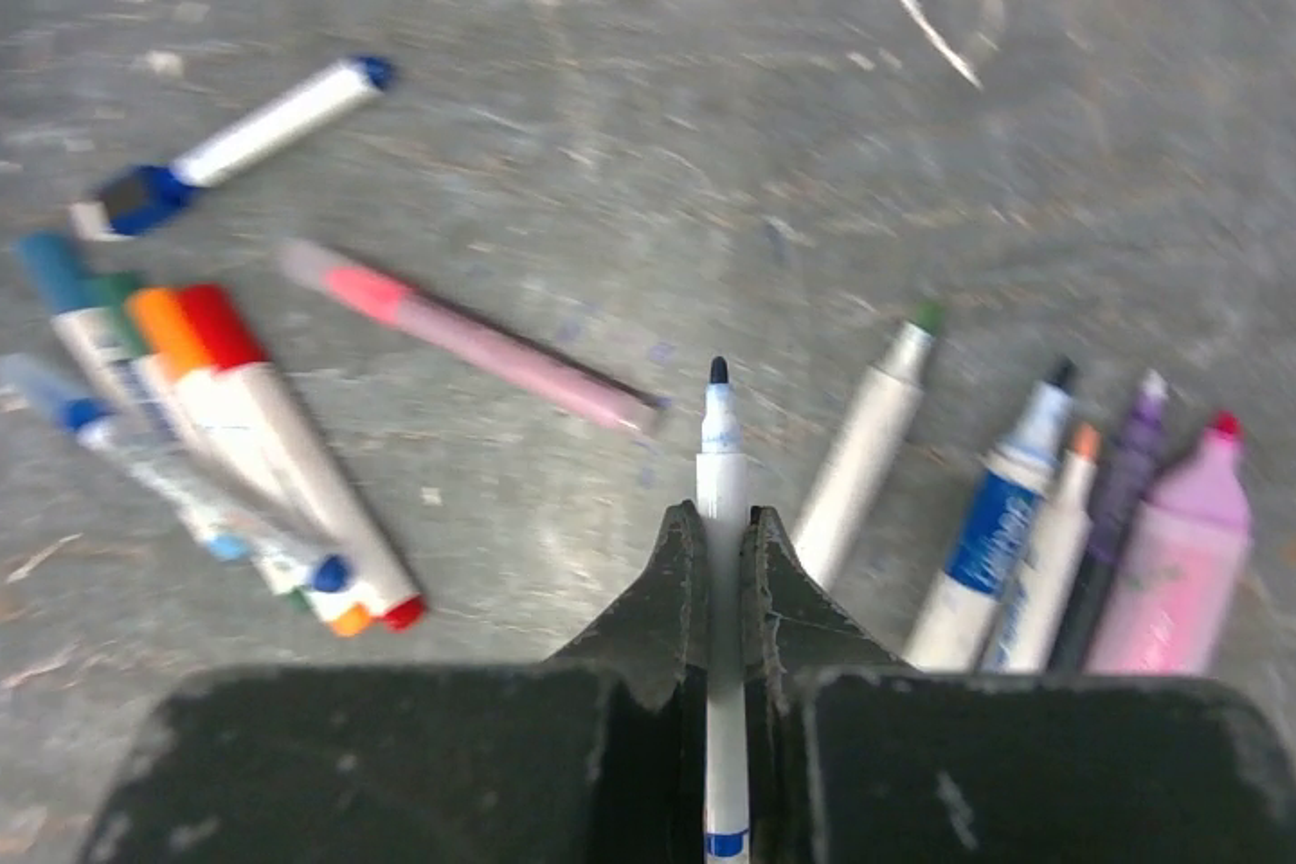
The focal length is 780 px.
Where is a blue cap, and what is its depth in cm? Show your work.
Location: (51, 261)
Edges: (34, 234), (79, 308)
Apparent size = √((79 - 34)² + (308 - 234)²) = 87 px
Real size ≈ 2.8 cm
Distance from the camera = focal length × real size / apparent size = 780 × 2.8 / 87 = 25.1 cm
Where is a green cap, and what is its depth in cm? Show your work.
Location: (116, 287)
Edges: (114, 272), (125, 347)
Apparent size = √((125 - 114)² + (347 - 272)²) = 76 px
Real size ≈ 2.4 cm
Distance from the camera = focal length × real size / apparent size = 780 × 2.4 / 76 = 24.6 cm
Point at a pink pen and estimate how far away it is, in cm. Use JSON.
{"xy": [312, 265], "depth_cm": 22.7}
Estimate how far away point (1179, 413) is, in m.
0.184
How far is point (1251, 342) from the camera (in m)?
0.180
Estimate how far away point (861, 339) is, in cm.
19.9
